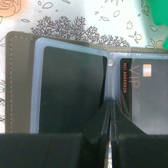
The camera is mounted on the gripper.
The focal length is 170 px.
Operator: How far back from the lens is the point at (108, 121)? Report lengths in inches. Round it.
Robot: about 4in
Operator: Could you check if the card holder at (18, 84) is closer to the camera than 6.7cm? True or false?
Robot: false
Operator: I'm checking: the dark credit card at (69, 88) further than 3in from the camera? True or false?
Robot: true
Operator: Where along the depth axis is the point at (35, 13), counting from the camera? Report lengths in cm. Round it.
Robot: about 15cm
